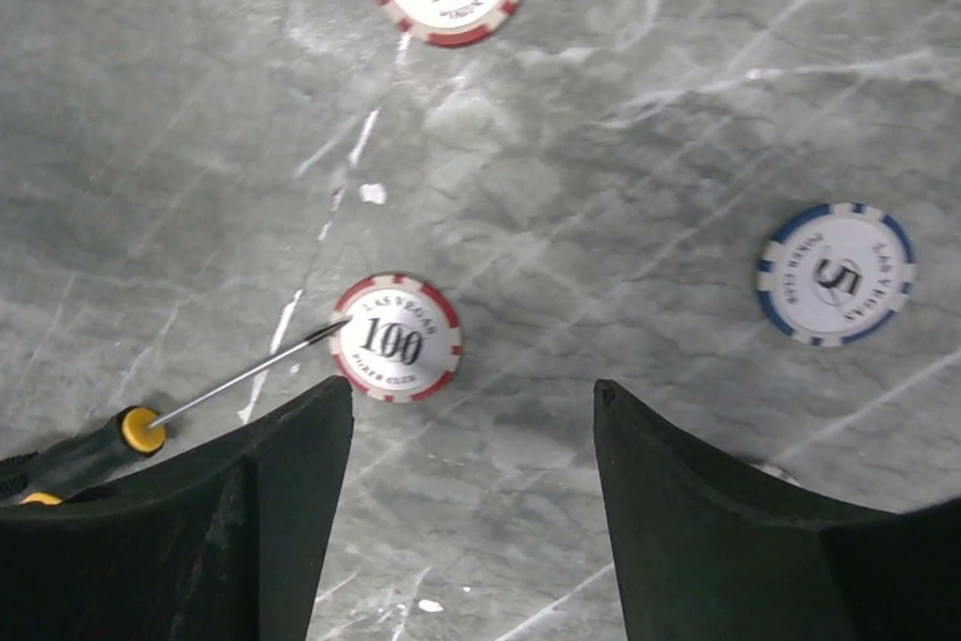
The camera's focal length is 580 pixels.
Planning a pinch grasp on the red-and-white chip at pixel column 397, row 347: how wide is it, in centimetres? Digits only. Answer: 4.0
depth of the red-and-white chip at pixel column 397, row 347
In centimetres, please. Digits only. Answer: 17.4
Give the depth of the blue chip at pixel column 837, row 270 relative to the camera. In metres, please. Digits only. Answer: 0.157
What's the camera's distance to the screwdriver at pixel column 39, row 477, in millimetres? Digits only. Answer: 178
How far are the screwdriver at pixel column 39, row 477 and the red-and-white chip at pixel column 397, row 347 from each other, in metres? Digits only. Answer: 0.119
